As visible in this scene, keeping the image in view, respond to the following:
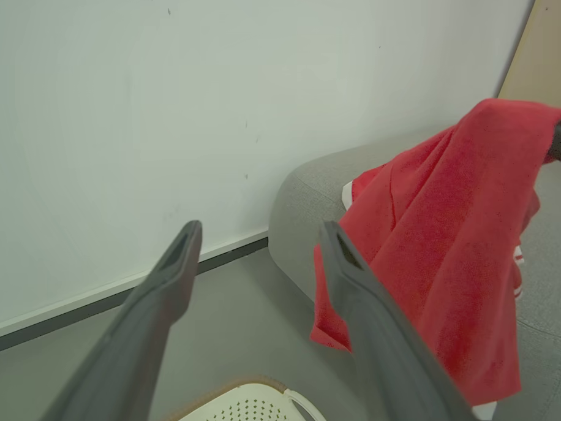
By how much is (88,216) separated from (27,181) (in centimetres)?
11.6

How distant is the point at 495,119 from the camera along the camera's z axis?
181mm

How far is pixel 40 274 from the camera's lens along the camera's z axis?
532 millimetres

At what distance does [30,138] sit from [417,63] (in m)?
1.00

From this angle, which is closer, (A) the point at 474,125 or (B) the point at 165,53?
(A) the point at 474,125

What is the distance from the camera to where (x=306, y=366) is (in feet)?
1.99

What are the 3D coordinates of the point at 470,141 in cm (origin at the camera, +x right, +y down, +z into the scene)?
(11.5, -4.2, 18.6)

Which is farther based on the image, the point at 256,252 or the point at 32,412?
the point at 256,252

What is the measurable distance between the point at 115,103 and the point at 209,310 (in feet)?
1.57

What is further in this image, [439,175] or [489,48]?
[489,48]

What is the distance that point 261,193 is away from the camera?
0.79 metres

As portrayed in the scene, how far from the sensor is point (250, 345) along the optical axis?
24.72 inches

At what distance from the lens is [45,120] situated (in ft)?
1.43

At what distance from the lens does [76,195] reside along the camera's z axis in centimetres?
51.2

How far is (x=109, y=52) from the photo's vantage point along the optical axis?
45.1 centimetres

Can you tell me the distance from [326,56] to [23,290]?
81.8cm

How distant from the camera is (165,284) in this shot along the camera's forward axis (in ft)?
0.26

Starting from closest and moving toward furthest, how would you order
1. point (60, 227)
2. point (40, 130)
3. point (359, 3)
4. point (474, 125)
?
1. point (474, 125)
2. point (40, 130)
3. point (60, 227)
4. point (359, 3)

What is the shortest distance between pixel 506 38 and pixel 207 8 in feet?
4.14

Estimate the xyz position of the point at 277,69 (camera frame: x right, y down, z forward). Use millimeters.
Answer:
(-5, -307, 653)

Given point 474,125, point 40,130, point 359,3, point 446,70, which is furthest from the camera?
point 446,70

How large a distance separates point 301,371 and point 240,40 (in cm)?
66.6

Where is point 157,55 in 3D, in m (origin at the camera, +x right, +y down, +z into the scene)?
(-0.208, -0.265, 0.495)
